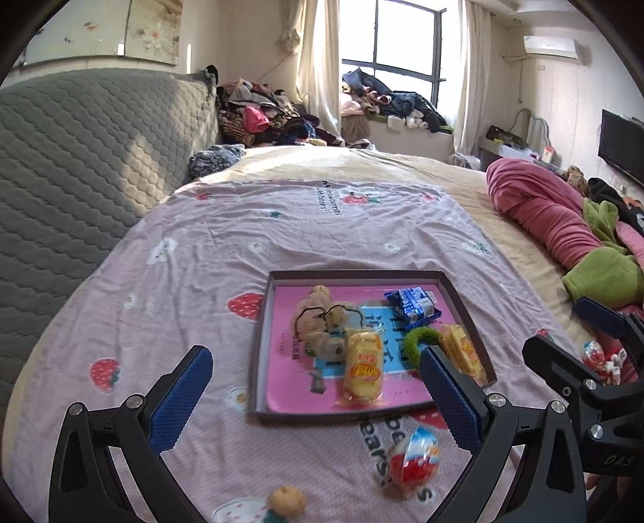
the depth at the spot at pixel (192,246)?
[A] 481 mm
[B] 313 mm
A
Tell me which of the spot at pixel (341,212) and the spot at pixel (178,299) is more distant from the lens.
[A] the spot at pixel (178,299)
[B] the spot at pixel (341,212)
B
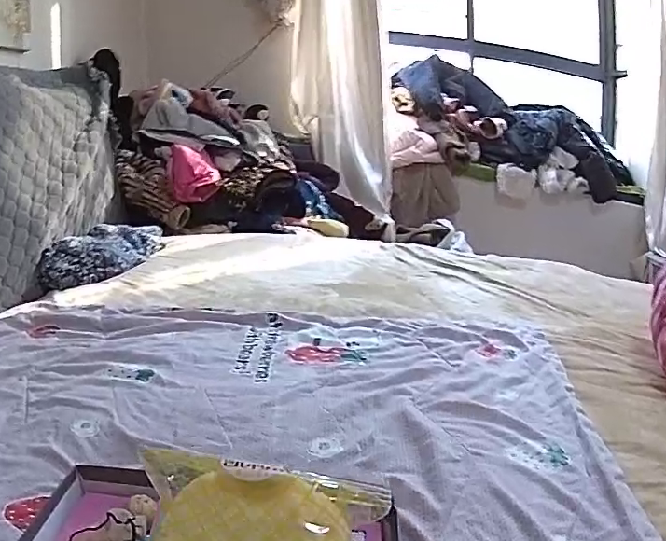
the depth at the spot at pixel (79,294)?
[A] 3762 mm
[B] 6790 mm
[C] 1155 mm
[D] 2084 mm
C
Tell me which of the spot at pixel (453,354) and the spot at pixel (268,249) is more distant from the lens.
[A] the spot at pixel (453,354)
[B] the spot at pixel (268,249)
B
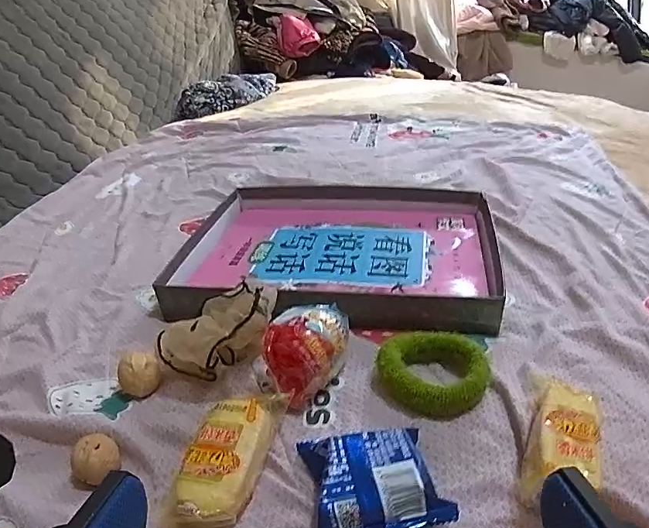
the depth at the spot at pixel (17,337)?
[A] 392 mm
[B] 182 mm
A
Tell me which of the spot at pixel (603,111) and the spot at pixel (608,471) is more distant from the lens.
[A] the spot at pixel (608,471)
[B] the spot at pixel (603,111)
B
